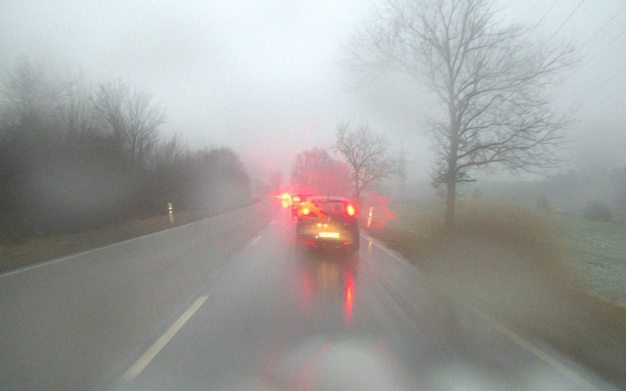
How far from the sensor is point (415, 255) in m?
14.9

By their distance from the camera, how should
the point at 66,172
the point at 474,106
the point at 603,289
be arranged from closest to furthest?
the point at 66,172 → the point at 474,106 → the point at 603,289

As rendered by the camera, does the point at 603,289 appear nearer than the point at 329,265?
No

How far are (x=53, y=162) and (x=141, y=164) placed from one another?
50.0 m

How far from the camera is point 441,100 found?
89.5 ft

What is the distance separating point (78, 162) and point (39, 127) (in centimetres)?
530

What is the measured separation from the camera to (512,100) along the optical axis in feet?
76.9

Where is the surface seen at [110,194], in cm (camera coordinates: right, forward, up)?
(-1106, 3097, 7)

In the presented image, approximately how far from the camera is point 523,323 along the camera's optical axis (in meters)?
6.82

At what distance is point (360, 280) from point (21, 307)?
26.3 feet

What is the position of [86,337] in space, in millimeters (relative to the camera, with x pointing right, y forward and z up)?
(-2412, 6042, -1447)

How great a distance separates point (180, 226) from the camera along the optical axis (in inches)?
975

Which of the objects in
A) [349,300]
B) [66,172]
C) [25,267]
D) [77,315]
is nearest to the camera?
[77,315]

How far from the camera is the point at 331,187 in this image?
45.1 feet

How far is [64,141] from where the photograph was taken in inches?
1054

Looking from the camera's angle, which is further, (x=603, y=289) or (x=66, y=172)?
(x=603, y=289)

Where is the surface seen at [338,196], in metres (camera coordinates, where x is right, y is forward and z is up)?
(0.64, 13.81, -0.03)

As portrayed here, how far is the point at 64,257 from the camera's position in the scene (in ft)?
42.1

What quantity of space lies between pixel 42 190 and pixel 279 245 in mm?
13004

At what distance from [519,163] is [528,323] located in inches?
740

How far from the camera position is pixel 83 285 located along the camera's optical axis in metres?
9.42

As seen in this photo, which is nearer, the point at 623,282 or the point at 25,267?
the point at 25,267

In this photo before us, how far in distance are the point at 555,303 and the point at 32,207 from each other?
20061 millimetres
